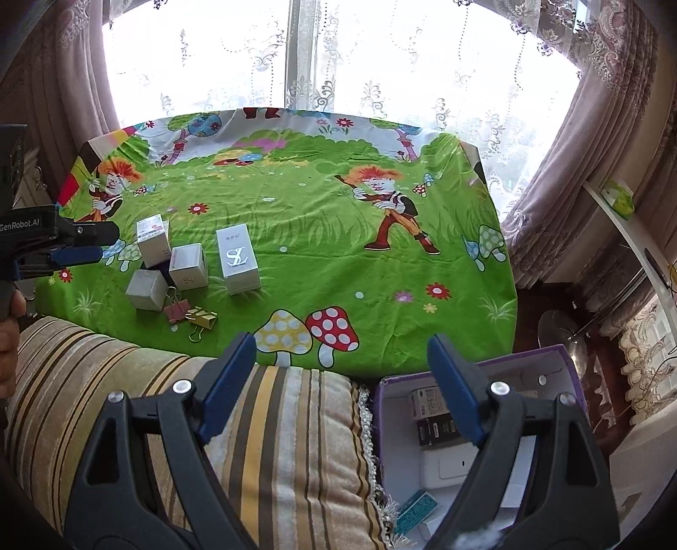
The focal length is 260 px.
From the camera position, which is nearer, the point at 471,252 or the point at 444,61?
the point at 471,252

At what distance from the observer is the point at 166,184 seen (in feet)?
1.452

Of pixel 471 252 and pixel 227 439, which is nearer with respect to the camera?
pixel 227 439

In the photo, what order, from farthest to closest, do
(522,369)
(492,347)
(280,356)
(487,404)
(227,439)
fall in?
(522,369) → (492,347) → (280,356) → (227,439) → (487,404)

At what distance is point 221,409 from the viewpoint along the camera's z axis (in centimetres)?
7.3

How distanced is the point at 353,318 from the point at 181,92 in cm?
82.0

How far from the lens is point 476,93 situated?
0.606 m

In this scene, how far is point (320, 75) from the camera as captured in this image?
583mm

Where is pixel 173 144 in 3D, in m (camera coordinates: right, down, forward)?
(-0.451, -0.315, 0.532)

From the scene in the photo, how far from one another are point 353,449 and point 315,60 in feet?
2.681

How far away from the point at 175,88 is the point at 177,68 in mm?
70

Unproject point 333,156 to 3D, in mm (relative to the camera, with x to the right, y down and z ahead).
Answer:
(-20, -240, 553)

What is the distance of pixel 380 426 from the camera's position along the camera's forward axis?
20.6 centimetres

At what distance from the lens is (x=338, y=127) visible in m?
0.611

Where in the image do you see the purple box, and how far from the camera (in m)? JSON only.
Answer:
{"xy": [529, 360], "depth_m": 0.291}

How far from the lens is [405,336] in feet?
0.927

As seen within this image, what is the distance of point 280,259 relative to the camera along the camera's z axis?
1.111ft

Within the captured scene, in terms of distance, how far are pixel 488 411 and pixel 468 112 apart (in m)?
0.866
